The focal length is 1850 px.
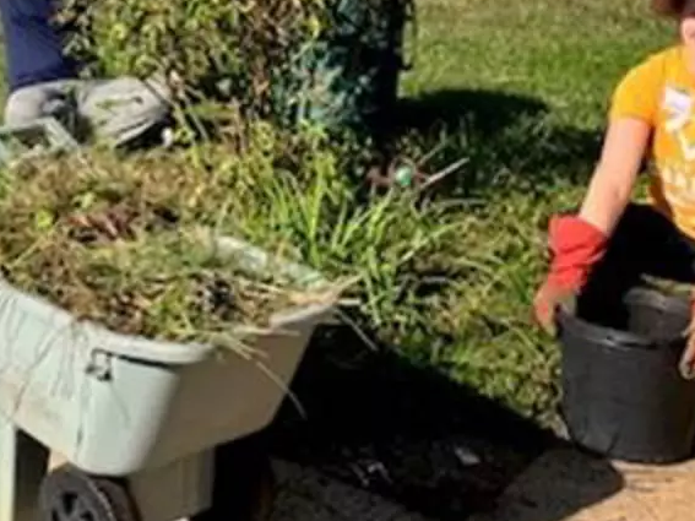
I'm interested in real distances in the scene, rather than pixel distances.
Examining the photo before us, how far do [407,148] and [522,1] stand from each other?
10.3ft

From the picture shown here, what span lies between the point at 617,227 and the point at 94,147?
4.70ft

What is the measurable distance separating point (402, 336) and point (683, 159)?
87 cm

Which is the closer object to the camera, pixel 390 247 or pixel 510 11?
pixel 390 247

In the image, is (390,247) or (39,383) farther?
(390,247)

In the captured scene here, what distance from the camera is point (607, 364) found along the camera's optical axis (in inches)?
176

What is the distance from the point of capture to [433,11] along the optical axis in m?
8.62

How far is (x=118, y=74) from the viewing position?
5034mm

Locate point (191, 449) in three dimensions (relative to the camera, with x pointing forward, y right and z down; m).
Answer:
(3.57, -0.30, 0.36)

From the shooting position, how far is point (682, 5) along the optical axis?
4.67m

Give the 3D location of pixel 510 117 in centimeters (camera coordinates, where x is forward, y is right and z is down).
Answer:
(701, 61, -54)

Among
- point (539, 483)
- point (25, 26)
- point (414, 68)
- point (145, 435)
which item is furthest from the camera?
point (414, 68)

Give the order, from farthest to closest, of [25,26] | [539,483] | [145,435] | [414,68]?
1. [414,68]
2. [25,26]
3. [539,483]
4. [145,435]

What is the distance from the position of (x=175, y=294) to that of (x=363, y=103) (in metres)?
2.43

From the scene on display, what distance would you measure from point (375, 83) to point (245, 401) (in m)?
2.45

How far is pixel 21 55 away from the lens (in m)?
5.74

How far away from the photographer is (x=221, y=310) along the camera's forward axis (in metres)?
3.49

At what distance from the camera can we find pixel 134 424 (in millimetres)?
3437

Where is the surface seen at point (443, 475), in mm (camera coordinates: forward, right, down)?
(4441, 226, 509)

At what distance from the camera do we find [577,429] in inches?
182

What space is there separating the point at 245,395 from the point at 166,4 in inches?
54.1

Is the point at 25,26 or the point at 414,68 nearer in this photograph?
the point at 25,26

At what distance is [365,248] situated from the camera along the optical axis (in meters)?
4.91
